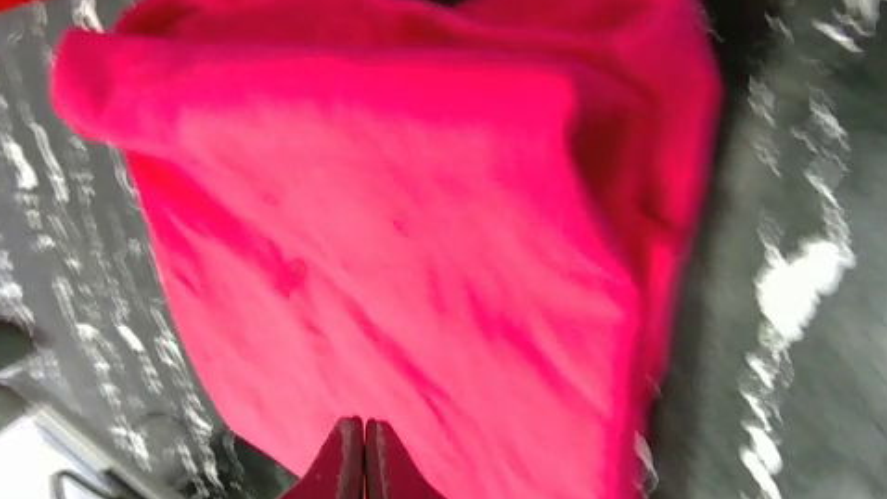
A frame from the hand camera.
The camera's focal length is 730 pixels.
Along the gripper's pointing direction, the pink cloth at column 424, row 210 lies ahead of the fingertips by 8.7 centimetres.
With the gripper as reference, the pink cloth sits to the right.
